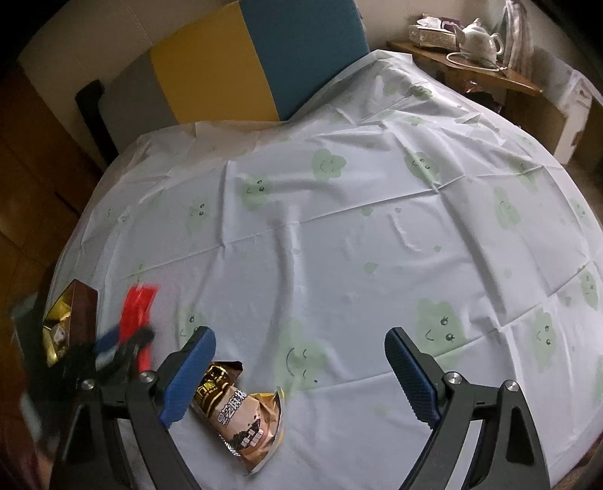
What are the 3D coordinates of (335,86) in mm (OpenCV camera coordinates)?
(120, -576, 586)

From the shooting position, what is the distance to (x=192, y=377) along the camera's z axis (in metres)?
0.081

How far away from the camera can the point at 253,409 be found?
0.145m

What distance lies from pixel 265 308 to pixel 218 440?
14.0 centimetres

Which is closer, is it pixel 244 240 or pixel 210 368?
pixel 210 368

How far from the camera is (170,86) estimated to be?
1.855 ft

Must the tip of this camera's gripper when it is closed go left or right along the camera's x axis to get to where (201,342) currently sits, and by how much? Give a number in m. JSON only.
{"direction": "left", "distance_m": 0.046}

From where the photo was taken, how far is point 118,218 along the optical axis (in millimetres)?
385

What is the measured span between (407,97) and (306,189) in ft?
1.379

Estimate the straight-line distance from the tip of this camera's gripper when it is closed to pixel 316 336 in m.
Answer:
0.068

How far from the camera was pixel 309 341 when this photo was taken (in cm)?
19.0

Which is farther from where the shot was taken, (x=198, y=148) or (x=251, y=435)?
(x=198, y=148)

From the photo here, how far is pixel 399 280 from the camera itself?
0.636 feet

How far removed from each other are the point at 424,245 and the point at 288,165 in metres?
0.206

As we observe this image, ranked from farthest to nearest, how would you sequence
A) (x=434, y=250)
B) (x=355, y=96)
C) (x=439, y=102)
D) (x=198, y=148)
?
(x=198, y=148) > (x=355, y=96) > (x=439, y=102) > (x=434, y=250)

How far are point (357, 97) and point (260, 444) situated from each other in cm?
76.2

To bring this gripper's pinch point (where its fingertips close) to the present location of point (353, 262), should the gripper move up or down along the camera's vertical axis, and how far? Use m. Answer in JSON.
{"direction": "up", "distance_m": 0.037}

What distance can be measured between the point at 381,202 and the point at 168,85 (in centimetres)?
88.2

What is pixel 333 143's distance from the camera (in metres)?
0.301

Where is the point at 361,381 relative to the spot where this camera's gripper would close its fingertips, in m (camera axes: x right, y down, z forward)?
(0.049, 0.057, 0.033)

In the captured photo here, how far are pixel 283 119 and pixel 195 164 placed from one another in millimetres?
367

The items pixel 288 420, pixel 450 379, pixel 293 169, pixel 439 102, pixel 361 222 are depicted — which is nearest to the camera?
pixel 450 379

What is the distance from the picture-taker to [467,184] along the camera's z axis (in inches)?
8.46

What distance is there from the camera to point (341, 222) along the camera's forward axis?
237 mm

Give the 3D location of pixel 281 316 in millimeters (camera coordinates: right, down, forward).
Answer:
(-16, 48, 206)

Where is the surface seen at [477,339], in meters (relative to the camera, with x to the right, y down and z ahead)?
(0.153, 0.065, 0.147)

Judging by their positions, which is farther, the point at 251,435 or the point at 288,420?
the point at 288,420
